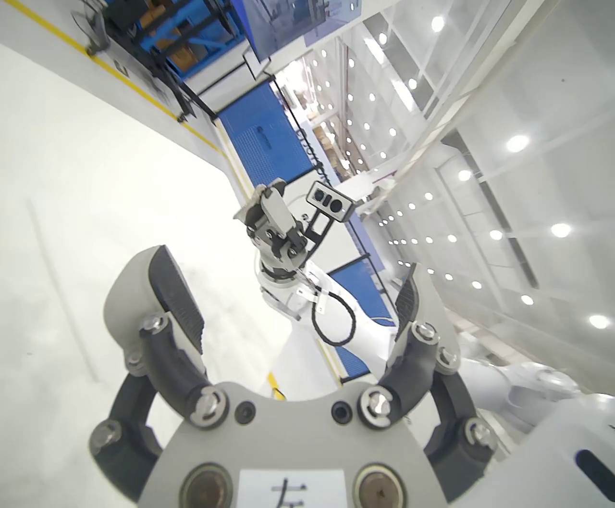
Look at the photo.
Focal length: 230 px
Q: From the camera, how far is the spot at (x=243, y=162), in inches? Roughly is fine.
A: 130 inches
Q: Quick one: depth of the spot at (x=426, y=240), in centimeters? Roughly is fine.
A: 662 centimeters
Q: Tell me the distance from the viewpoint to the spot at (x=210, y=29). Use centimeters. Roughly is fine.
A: 205 centimeters
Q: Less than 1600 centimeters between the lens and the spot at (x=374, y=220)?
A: yep
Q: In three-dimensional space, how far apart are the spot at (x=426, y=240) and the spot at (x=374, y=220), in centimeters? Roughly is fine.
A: 159 centimeters
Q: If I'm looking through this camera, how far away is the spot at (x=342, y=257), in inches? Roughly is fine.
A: 129 inches
